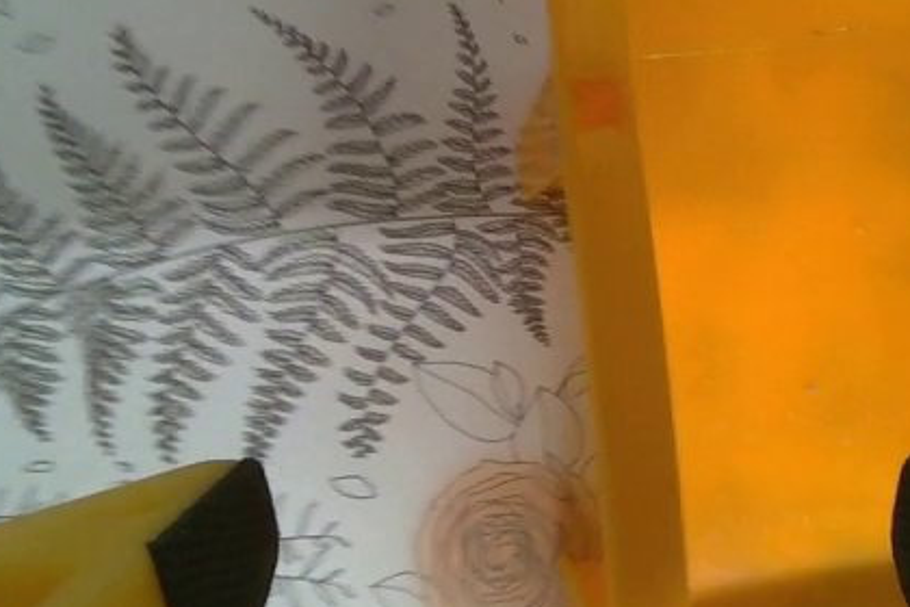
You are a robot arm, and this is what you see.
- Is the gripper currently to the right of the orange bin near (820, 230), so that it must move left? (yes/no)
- No.
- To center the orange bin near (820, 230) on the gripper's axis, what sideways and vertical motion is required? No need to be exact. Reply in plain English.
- The in-plane displacement from the gripper axis to the orange bin near (820, 230) amounts to 6 centimeters right and 2 centimeters down.
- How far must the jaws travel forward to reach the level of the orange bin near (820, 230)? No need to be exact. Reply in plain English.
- Moving straight along its axis, the tool tip reaches the level of the orange bin near (820, 230) after 10 centimeters.
